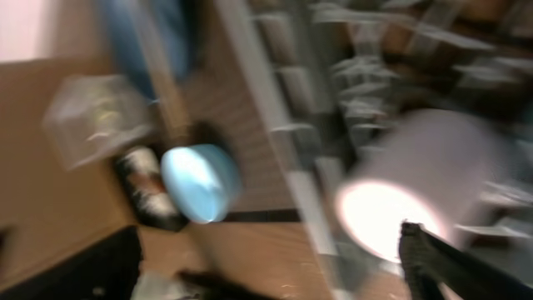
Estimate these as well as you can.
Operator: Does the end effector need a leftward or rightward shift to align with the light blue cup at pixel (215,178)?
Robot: Left.
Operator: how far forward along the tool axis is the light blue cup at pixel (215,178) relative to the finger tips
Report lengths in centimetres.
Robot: 23.5 cm.
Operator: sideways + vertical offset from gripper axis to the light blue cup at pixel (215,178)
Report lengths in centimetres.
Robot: 6.6 cm to the left; 11.3 cm down.
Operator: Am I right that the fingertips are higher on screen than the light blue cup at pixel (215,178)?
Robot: No.
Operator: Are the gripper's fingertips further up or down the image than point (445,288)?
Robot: Up.
